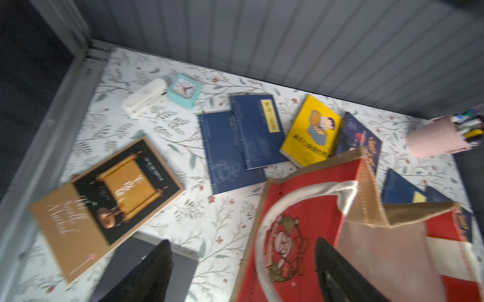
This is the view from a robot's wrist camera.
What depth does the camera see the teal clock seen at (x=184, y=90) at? 40.0 centimetres
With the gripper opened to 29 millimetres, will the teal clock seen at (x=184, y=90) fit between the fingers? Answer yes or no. no
